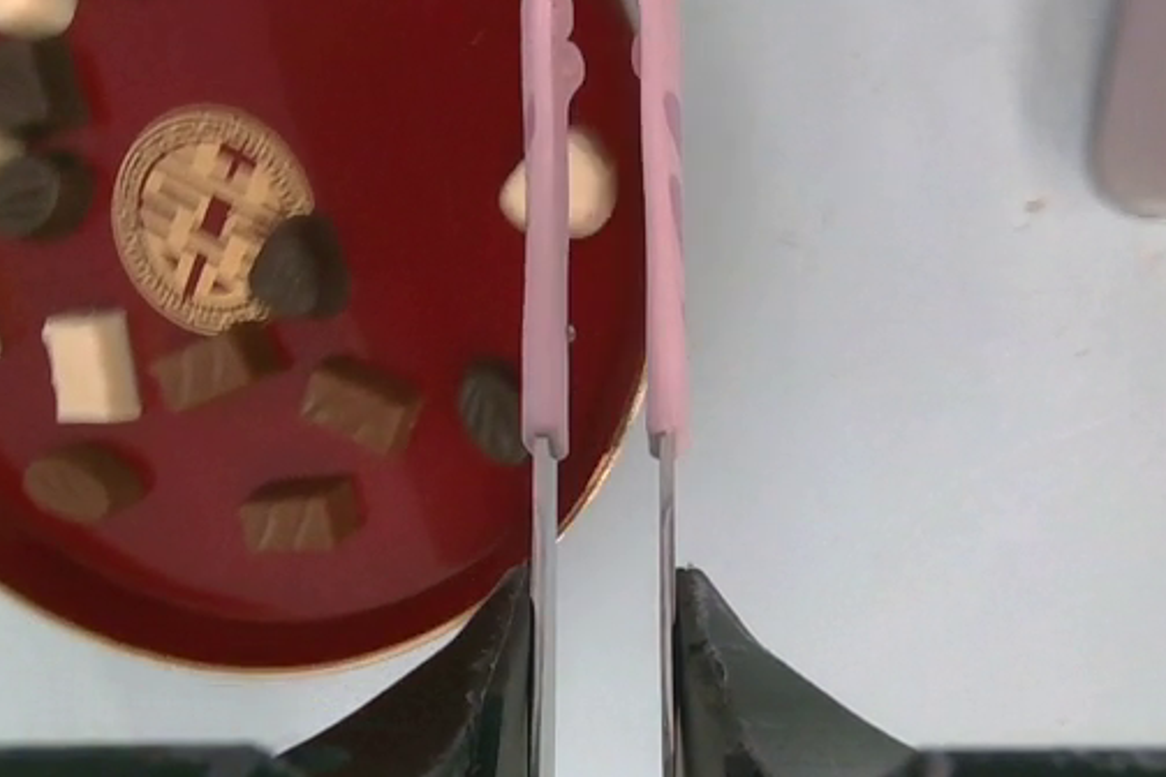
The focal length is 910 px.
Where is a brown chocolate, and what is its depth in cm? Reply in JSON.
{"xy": [357, 398], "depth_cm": 28.5}
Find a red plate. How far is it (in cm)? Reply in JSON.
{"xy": [362, 33], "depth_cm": 27.0}
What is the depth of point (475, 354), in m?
0.292
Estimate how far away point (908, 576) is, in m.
0.296
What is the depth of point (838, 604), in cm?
30.2
